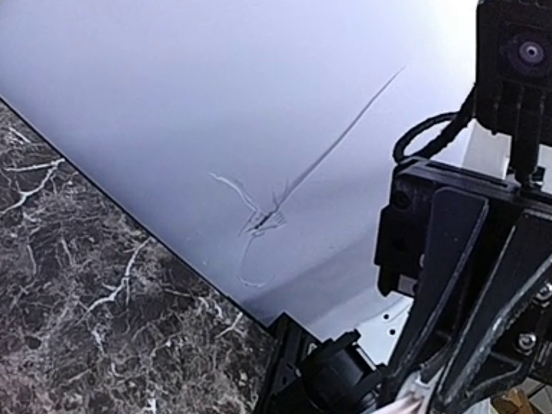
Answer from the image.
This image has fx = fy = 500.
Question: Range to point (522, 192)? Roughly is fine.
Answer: 17 centimetres

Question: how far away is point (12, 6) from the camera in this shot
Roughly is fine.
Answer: 69 centimetres

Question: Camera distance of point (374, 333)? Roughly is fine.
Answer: 51 centimetres

